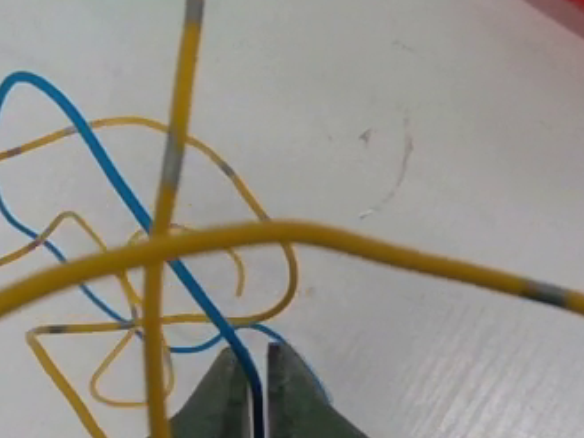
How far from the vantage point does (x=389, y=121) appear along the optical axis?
0.286 m

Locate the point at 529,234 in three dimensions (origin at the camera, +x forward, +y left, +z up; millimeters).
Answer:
(276, -84, -6)

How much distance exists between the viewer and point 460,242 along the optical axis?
27.7 centimetres

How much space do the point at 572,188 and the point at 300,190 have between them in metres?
0.097

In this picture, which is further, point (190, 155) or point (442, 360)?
point (190, 155)

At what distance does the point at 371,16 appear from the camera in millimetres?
293

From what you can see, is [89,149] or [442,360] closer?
[442,360]

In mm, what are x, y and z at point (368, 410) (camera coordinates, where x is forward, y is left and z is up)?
(271, -27, -68)

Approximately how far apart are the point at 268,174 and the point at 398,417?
0.328 feet

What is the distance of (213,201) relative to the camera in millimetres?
287

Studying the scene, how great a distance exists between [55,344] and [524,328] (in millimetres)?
172

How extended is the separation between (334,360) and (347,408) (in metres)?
0.018

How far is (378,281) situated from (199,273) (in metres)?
0.066

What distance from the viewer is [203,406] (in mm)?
105

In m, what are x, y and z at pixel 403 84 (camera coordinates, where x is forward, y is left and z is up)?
(0.288, -0.041, 0.049)

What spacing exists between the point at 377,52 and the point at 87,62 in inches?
4.39

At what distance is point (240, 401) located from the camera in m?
0.110

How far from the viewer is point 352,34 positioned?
0.960ft

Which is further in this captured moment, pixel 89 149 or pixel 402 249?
pixel 89 149

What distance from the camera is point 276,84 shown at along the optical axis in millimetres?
292

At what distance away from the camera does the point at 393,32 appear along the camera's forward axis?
29.1cm
